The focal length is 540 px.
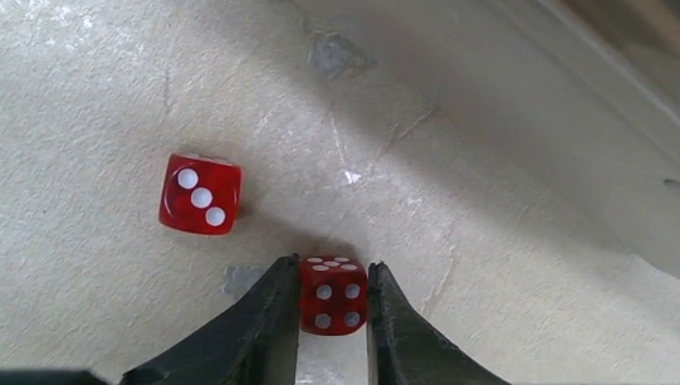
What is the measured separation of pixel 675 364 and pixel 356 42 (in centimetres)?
16.8

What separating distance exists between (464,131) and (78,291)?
4.52 inches

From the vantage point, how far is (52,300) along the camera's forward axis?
0.139 m

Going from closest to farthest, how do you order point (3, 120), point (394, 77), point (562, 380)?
1. point (3, 120)
2. point (394, 77)
3. point (562, 380)

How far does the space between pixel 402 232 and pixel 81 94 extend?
0.306 ft

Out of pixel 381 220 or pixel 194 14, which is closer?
pixel 194 14

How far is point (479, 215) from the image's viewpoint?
0.545 ft

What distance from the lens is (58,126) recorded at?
0.438 ft

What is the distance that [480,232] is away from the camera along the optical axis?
16.7 centimetres

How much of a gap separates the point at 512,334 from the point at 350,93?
3.73 inches

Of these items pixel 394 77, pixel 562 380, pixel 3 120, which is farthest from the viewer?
pixel 562 380

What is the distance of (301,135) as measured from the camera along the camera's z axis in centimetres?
14.9

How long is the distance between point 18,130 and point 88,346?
0.057 meters

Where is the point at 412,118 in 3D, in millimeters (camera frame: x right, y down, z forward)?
(21, -21, 156)

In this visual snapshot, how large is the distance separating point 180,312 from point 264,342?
0.062 m

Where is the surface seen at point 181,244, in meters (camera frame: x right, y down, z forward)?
(-0.042, 0.014, 0.145)

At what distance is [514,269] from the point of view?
0.172 m

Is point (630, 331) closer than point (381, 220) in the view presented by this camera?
No

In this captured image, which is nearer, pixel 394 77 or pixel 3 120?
pixel 3 120

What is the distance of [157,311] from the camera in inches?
5.74

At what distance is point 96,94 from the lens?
135 mm

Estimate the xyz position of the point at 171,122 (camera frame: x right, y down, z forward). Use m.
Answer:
(-0.043, -0.018, 0.140)

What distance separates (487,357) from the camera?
17.4 cm
